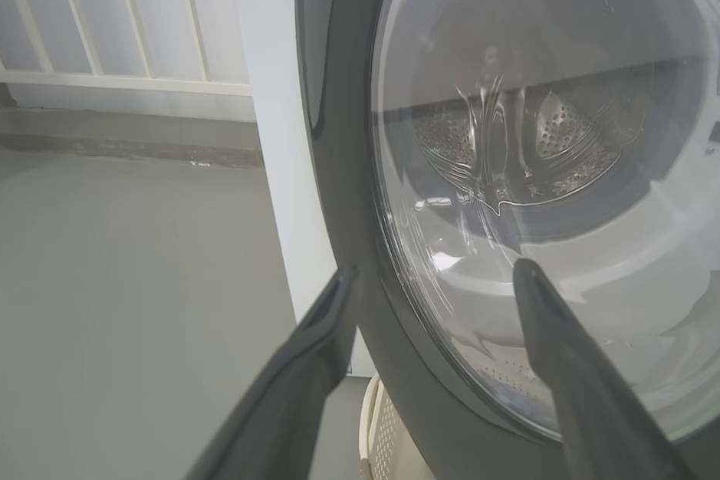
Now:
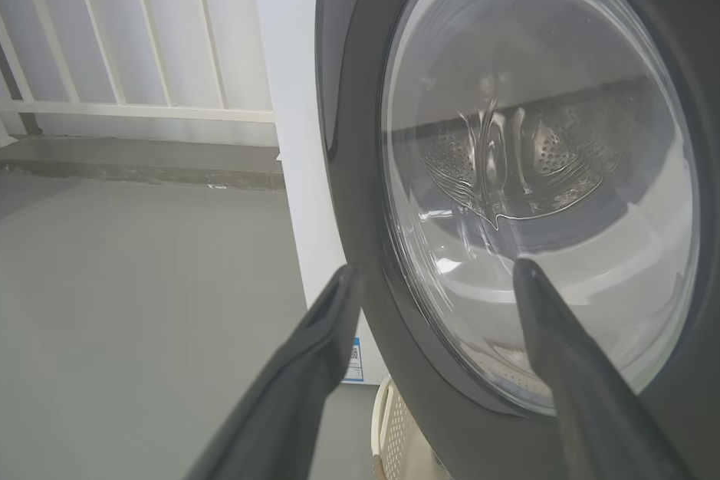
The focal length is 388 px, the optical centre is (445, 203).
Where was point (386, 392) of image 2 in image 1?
[375, 390]
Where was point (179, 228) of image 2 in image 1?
[160, 208]
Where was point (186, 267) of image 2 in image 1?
[166, 249]
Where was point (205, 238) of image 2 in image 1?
[187, 219]
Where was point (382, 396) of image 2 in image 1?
[371, 393]
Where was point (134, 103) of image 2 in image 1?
[112, 74]
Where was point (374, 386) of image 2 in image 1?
[363, 380]
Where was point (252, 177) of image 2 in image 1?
[237, 154]
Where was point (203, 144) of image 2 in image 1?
[186, 119]
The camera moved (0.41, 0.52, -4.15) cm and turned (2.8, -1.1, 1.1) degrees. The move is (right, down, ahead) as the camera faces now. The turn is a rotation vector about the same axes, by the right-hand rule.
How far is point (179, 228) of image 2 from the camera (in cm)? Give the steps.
Match in image 1: (160, 208)
Lens distortion: small
Without the rotation = (160, 208) rotated by (-2.8, 1.1, -1.1) degrees = (171, 232)
Parallax in x = 171 - 179 = -8 px, too small to triangulate
Estimated depth ≈ 104.2 cm
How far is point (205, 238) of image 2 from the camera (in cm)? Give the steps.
Match in image 1: (187, 219)
Lens distortion: small
Without the rotation = (187, 219) rotated by (-2.8, 1.1, -1.1) degrees = (197, 243)
Parallax in x = 197 - 205 = -8 px, too small to triangulate
Estimated depth ≈ 100.7 cm
